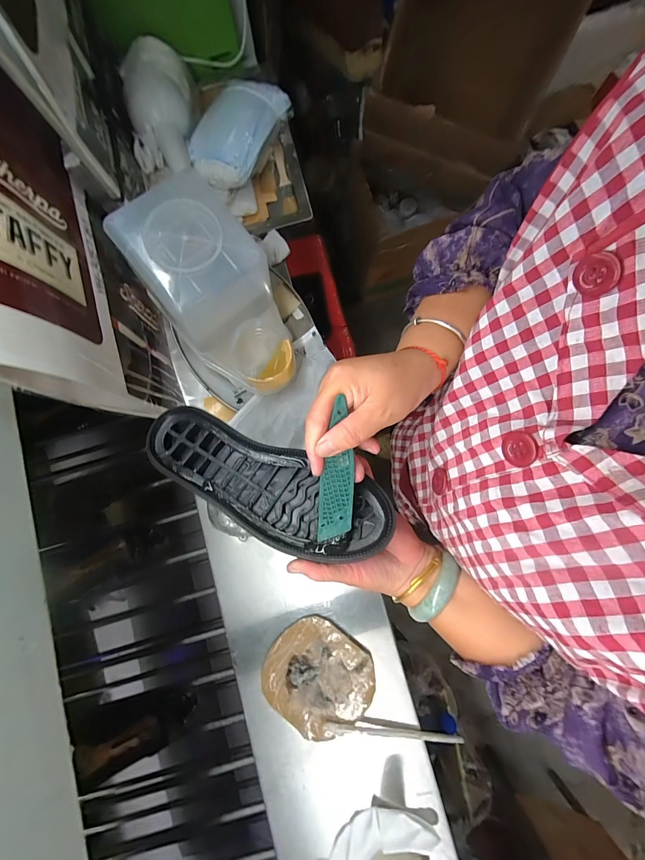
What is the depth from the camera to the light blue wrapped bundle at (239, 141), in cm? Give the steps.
Opposite edges: (268, 83), (209, 183)
Real size across the line of sight ≈ 18.7 cm
Size in the image = √((268 - 209)² + (183 - 83)²) = 116 px
Focal length ≈ 340 px
Depth = focal length × real size / size in the image = 340 × 18.7 / 116 = 54.8 cm
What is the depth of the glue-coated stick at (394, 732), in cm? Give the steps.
Opposite edges: (325, 724), (462, 736)
Real size across the line of sight ≈ 19.4 cm
Size in the image = √((462 - 325)² + (736 - 724)²) = 138 px
Depth = focal length × real size / size in the image = 340 × 19.4 / 138 = 47.8 cm
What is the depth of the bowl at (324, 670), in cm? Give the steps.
Opposite edges: (276, 638), (361, 718)
Real size across the line of sight ≈ 17.1 cm
Size in the image = √((361 - 276)² + (718 - 638)²) = 117 px
Depth = focal length × real size / size in the image = 340 × 17.1 / 117 = 49.7 cm
